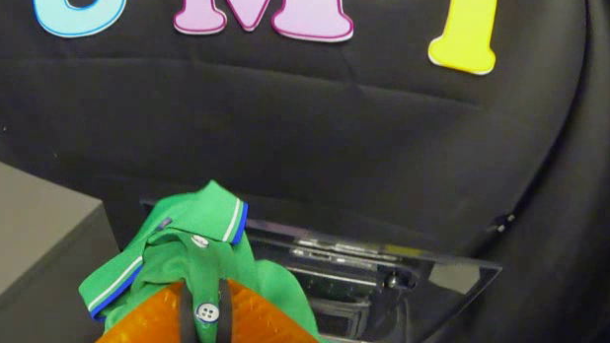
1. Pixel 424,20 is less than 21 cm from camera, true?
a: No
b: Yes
a: No
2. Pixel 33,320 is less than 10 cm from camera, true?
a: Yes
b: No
b: No
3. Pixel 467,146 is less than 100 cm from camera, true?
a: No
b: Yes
b: Yes
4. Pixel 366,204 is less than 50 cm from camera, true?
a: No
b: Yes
a: No
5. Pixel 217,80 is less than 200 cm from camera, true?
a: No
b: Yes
b: Yes
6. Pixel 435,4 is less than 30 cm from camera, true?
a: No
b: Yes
a: No
